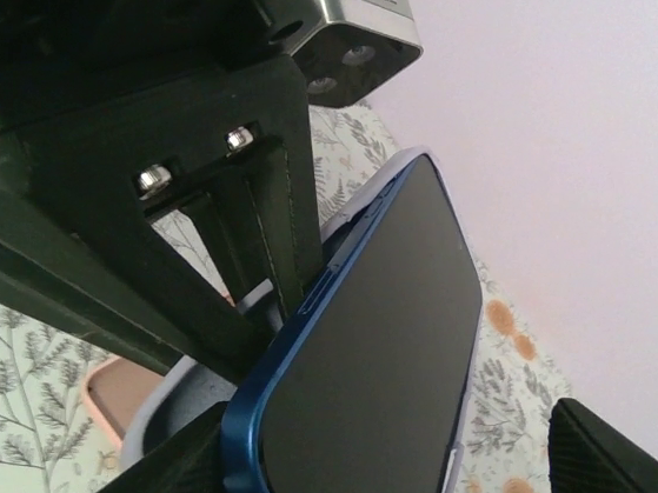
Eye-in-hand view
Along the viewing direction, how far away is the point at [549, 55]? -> Close to 0.440m.
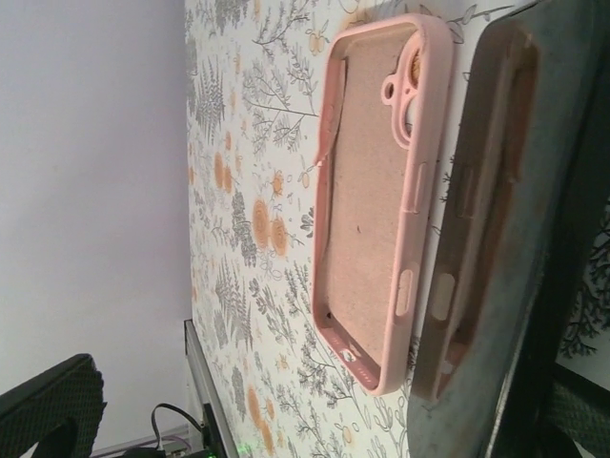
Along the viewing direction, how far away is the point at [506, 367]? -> Close to 0.093m.
